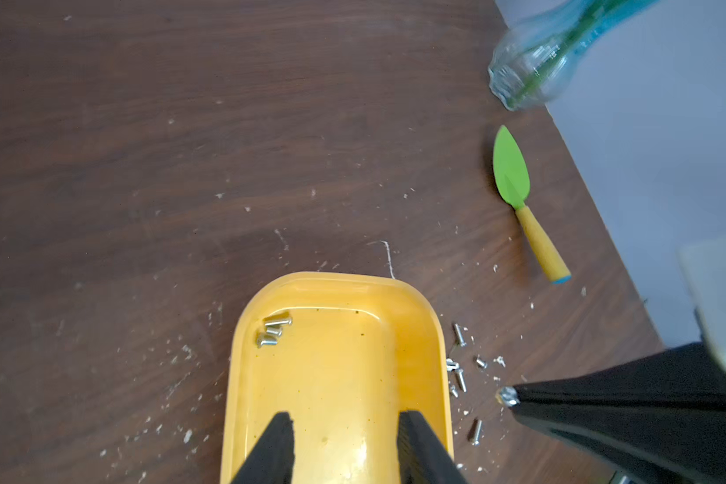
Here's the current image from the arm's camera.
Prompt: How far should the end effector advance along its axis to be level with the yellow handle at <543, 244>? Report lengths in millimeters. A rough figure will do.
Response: Close to 288 mm.

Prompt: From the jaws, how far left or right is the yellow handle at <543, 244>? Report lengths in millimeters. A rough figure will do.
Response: Estimate: 263 mm to the right.

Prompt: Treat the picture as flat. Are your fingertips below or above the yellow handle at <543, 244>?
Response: The fingertips appear below the yellow handle at <543, 244> in the picture.

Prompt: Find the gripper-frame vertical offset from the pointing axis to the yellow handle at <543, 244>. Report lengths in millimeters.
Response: Go 68 mm down.

